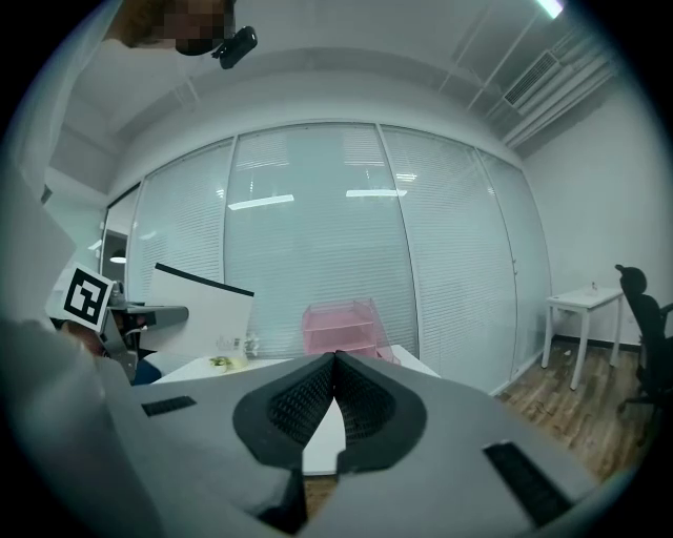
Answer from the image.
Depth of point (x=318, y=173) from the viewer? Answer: 902 millimeters
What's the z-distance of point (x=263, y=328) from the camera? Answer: 771 millimeters
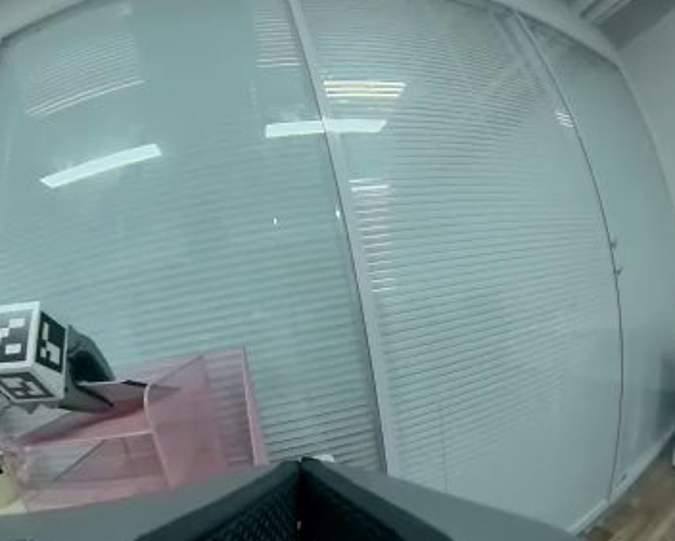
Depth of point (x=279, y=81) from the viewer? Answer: 722 millimeters
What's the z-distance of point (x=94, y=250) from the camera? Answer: 540 millimeters
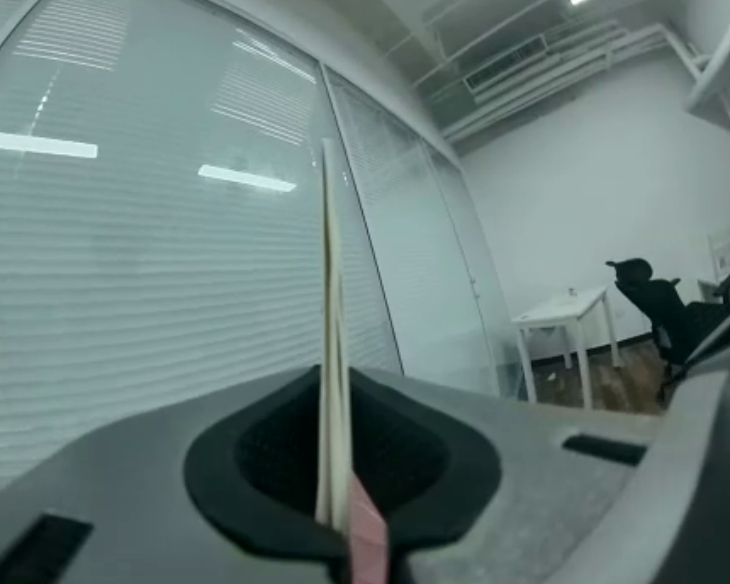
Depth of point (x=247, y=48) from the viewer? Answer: 572 millimeters
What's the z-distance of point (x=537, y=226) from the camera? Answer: 2587 millimeters
